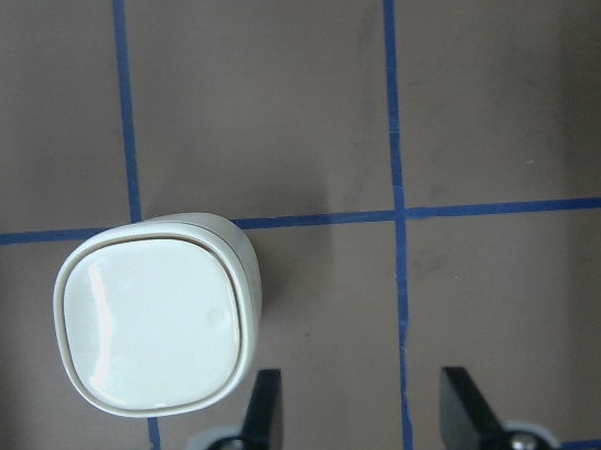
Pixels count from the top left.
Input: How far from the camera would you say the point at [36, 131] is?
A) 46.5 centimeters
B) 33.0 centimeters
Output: A
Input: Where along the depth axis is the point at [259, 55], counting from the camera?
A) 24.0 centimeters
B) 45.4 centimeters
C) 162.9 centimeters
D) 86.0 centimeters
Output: B
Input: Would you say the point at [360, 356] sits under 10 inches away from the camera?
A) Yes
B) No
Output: B
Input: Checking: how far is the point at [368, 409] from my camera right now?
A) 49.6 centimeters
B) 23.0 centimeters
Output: A
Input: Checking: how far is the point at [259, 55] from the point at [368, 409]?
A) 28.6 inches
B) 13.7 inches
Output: B
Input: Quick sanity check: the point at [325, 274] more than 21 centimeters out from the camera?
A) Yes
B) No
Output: A
